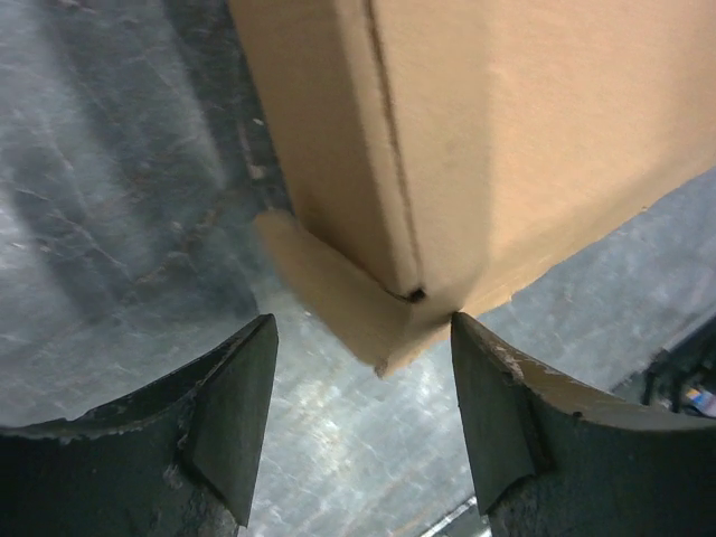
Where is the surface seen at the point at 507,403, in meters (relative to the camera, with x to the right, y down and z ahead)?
(0.029, 0.027, 0.087)

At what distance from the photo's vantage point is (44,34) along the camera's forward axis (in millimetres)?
99

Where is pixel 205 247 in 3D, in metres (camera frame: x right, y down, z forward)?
(-0.050, -0.006, 0.135)

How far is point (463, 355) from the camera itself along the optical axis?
0.13 m

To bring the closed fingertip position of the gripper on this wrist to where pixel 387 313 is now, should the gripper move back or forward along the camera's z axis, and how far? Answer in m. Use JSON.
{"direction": "back", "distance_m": 0.027}

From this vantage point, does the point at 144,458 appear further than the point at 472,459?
No

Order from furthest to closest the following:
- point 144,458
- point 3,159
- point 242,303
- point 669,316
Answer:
point 669,316
point 242,303
point 3,159
point 144,458

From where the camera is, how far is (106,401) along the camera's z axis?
13.5 cm

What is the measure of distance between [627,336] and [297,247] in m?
0.29

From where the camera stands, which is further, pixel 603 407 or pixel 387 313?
pixel 387 313

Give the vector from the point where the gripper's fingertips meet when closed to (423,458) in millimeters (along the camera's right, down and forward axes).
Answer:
(34, 85, 88)

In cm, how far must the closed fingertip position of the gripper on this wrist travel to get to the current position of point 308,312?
2.4

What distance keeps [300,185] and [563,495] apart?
0.330 feet

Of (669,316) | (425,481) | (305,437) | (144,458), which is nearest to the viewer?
(144,458)

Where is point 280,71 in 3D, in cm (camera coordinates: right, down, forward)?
(-2.1, -4.9, 10.8)

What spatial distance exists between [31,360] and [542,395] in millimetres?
132

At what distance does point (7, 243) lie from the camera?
0.11 meters

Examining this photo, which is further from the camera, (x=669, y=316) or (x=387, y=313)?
(x=669, y=316)

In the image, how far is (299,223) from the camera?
5.55 inches

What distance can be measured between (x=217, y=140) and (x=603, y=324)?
27.9cm

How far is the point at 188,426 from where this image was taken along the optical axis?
0.08 m

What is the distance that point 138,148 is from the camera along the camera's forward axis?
0.383 ft

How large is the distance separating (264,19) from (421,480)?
0.766ft

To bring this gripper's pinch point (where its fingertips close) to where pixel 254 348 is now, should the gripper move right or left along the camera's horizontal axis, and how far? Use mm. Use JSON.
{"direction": "left", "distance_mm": 28}

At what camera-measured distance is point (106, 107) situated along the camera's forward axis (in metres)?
0.11

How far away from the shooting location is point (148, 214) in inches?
4.86

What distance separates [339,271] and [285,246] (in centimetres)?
2.1
